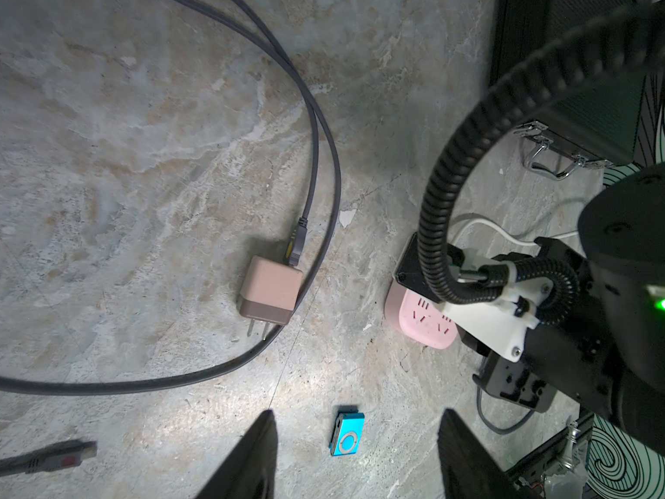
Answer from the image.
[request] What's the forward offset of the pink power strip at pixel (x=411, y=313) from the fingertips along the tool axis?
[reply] It's 18.4 centimeters.
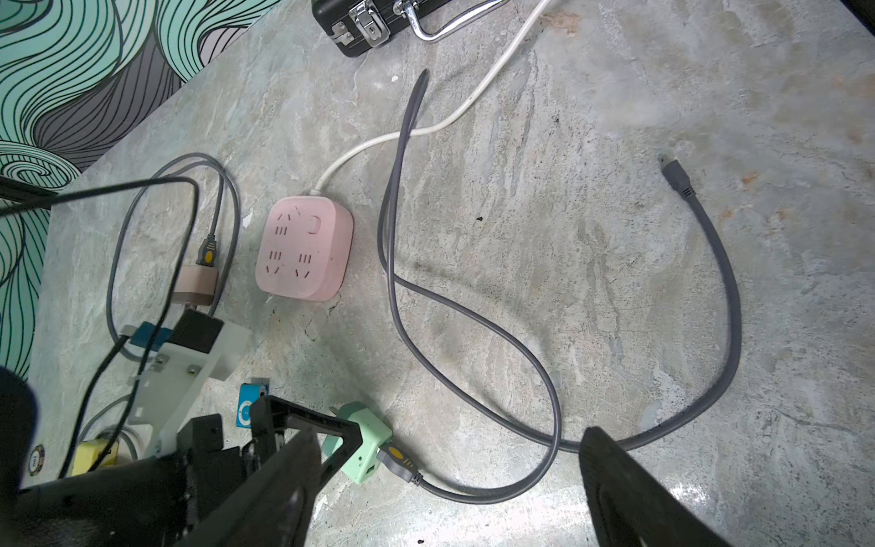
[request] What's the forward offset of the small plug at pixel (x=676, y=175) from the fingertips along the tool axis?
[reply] It's 16.3 centimeters.
